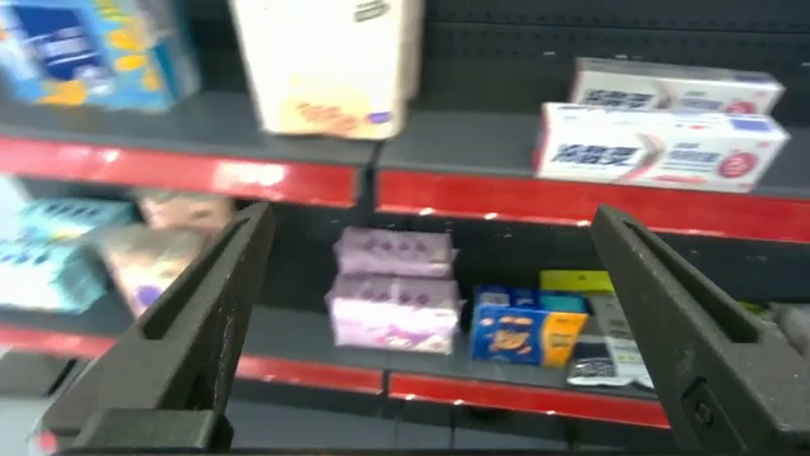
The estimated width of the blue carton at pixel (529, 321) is 16.4 cm.
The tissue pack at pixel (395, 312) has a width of 11.6 cm.
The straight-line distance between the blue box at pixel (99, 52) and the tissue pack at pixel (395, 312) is 49.4 cm.
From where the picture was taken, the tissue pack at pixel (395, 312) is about 65.0 cm away.
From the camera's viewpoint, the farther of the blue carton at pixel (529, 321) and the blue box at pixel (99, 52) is the blue carton.
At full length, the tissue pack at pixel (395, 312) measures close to 20.1 cm.
